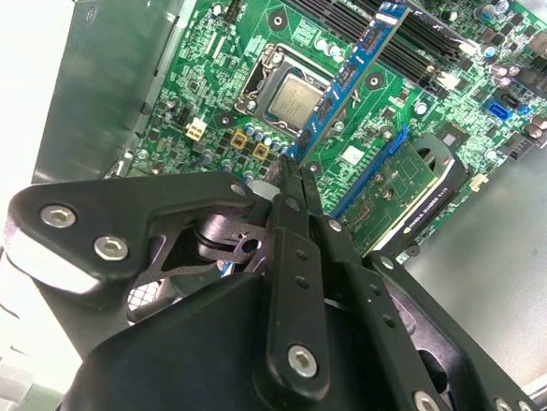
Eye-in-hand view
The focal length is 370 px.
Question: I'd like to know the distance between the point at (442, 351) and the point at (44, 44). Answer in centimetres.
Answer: 14.6cm

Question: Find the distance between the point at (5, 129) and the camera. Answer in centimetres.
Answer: 12.4cm

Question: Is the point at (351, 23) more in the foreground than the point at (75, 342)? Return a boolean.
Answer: False

